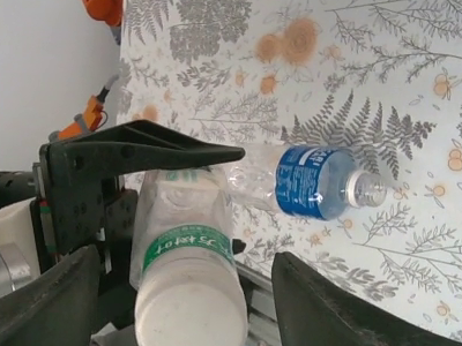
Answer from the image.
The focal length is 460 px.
### Slicing the image top to bottom at a point between the blue-label bottle at 310,182 and the white-and-green bottle at 186,294, would the blue-label bottle at 310,182 be in the left or right half?
right

### With x increasing toward the image's left edge, which of the blue-label bottle at 310,182 or the white-and-green bottle at 186,294 has the larger x?
the white-and-green bottle

### If the robot collected items in top-down order as shown in the photo, which of the white-and-green bottle at 186,294 or the blue-label bottle at 310,182 would be collected later?
the white-and-green bottle

